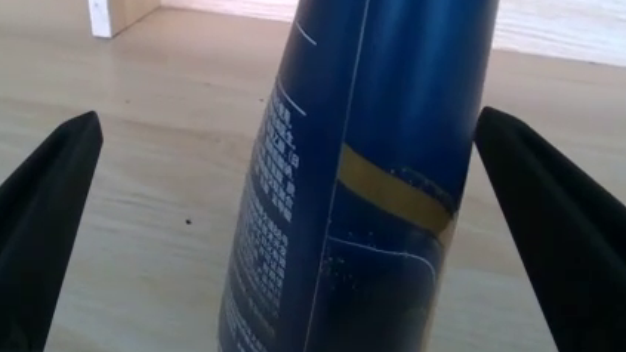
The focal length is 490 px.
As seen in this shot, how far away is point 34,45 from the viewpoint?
378 millimetres

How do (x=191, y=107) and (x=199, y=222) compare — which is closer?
(x=199, y=222)

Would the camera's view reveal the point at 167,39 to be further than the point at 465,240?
Yes

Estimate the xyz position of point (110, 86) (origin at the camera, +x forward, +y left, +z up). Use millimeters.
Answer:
(329, 143, 63)

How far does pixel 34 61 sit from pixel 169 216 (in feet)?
0.722

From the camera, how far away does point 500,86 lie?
1.282 feet

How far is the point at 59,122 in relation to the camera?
0.286m

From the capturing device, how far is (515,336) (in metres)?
0.198

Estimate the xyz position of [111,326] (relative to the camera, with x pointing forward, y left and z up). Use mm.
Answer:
(177, 74, -56)

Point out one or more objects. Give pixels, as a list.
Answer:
- tube [376, 145]

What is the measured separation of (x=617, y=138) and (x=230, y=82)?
26.2 cm

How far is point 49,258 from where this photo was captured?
8.6 centimetres

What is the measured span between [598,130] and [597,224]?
0.964 ft

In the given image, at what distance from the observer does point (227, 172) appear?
0.262m

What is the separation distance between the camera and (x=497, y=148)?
114mm

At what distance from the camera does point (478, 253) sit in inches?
9.16

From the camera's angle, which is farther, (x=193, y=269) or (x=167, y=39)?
(x=167, y=39)

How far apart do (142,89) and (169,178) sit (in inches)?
4.35
